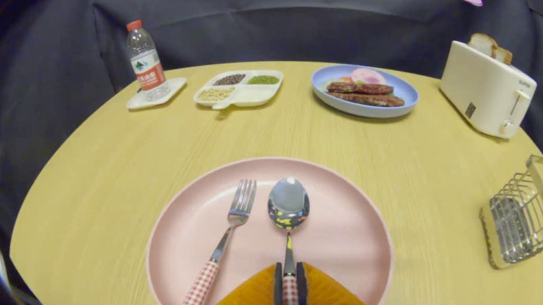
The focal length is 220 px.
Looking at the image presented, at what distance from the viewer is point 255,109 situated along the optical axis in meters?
0.37

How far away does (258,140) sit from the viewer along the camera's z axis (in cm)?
30.2

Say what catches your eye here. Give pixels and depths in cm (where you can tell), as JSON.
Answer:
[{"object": "white toaster", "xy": [488, 89]}, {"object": "water bottle", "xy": [145, 62]}, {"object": "spoon", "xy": [289, 204], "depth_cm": 18.2}, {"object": "wire cutlery holder", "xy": [529, 212]}, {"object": "fork", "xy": [228, 230], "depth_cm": 18.8}, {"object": "pink plate", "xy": [333, 241], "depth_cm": 17.4}]

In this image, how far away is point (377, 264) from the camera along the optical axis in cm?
13.9

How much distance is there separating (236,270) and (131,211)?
0.15 m

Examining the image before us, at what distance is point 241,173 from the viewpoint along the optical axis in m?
0.23

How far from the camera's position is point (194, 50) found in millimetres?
651

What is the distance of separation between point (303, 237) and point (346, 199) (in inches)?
2.24

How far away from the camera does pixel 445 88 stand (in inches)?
14.94

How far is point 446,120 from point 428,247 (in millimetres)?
302

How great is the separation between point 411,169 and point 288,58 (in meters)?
0.56

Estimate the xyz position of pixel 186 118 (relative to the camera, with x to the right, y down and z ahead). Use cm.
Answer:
(-15.0, -7.1, 36.6)

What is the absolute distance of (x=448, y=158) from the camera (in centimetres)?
24.5

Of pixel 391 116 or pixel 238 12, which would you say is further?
pixel 238 12

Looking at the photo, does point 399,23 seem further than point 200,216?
Yes

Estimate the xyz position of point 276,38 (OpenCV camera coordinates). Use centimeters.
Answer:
(0.4, -40.5, 60.2)

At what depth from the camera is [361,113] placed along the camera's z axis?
0.31 meters

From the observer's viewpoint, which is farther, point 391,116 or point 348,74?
point 348,74
